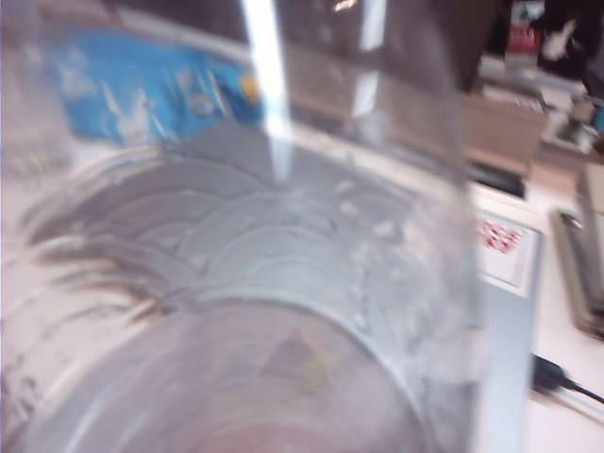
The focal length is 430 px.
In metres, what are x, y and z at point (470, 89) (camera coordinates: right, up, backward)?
(0.195, 0.162, -0.515)

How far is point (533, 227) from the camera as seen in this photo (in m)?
0.361

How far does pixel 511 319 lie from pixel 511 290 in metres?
0.028

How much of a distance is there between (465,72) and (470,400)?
1.338ft

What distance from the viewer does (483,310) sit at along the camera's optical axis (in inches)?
10.84

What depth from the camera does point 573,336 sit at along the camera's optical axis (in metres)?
0.297

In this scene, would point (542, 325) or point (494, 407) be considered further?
point (542, 325)

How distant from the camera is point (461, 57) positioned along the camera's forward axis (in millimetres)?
506

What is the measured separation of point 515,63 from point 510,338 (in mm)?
882

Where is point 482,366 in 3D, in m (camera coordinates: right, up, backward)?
(0.098, -0.079, -0.240)

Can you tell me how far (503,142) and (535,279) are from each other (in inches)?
9.55

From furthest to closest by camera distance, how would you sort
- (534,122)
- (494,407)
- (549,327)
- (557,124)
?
(557,124)
(534,122)
(549,327)
(494,407)

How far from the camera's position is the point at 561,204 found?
0.436 m

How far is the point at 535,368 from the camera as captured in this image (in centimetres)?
25.4

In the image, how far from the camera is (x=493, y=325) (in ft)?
0.871

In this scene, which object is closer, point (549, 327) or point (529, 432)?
point (529, 432)

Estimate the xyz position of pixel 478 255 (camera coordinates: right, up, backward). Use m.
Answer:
(0.127, -0.022, -0.321)

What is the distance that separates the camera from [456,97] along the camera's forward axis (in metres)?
0.515

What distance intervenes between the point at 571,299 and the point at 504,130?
237 mm

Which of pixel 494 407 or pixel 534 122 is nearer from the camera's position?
pixel 494 407

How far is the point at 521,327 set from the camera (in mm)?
267

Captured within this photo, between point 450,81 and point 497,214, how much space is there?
0.225 metres

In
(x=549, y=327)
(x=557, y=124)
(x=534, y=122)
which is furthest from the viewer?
(x=557, y=124)
